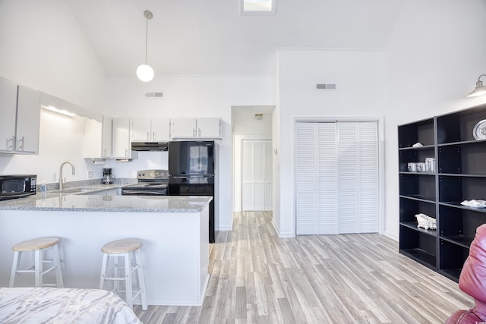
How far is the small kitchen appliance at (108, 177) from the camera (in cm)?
449.2
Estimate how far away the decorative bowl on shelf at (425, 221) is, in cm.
294.5
